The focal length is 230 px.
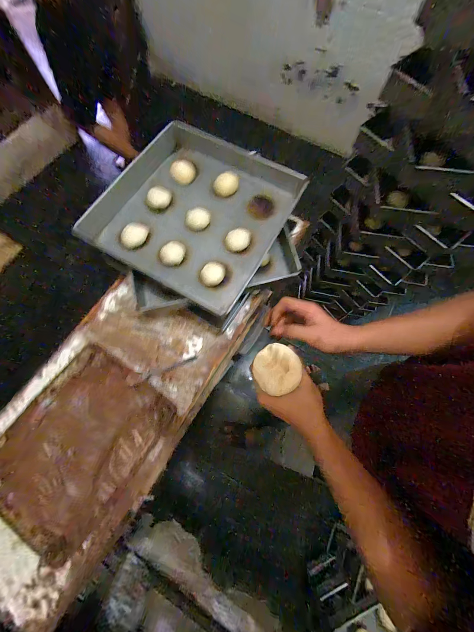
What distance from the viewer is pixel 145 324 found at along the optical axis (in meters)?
0.665

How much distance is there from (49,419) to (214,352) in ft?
1.343

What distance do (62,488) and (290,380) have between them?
56.2 cm

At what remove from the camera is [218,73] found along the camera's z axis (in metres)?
0.464

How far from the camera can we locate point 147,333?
655 mm

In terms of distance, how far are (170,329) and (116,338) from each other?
14.8 cm

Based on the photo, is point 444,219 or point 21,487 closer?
point 21,487

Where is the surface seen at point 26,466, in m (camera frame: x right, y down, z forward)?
(-0.454, 0.324, 0.504)

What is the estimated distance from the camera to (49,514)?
0.482 m

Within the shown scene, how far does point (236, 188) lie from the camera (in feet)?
2.094

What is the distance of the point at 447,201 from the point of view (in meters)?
0.576

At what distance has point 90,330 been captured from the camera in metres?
0.648

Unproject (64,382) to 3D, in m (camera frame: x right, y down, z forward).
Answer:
(-0.408, 0.158, 0.554)

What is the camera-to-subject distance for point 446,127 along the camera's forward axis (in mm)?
449

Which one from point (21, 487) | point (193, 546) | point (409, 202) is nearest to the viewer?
point (193, 546)

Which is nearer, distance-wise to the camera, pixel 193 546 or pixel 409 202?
pixel 193 546

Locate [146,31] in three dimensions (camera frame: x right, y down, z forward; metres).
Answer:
(-0.165, -0.519, 0.427)

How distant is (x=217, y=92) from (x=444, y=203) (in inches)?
23.58

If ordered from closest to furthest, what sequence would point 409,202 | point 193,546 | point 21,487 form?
point 193,546, point 21,487, point 409,202

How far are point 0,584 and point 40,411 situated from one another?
33.9 centimetres

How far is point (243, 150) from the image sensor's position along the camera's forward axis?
0.620 metres

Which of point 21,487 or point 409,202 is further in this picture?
point 409,202

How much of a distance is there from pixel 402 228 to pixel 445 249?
0.134m
